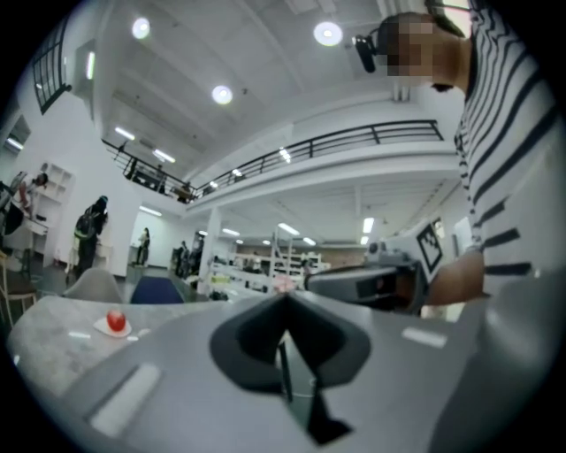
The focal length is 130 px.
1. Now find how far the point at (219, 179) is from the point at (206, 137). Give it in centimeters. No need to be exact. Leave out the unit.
233
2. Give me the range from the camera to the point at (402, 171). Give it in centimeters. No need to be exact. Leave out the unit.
142
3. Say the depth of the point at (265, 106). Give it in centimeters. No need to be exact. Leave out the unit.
363
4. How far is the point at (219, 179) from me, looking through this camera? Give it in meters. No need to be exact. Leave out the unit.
4.65
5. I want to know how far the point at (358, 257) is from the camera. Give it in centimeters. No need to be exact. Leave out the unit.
579
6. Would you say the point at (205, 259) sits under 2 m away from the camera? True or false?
false
